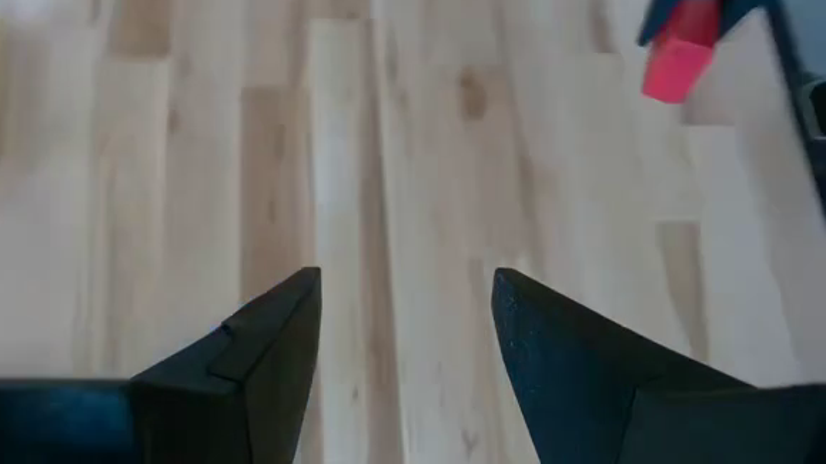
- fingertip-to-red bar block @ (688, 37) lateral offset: 103 mm to the right.
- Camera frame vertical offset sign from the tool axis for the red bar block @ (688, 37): Up.
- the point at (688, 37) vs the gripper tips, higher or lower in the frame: Higher.
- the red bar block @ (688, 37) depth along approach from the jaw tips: 80 mm.
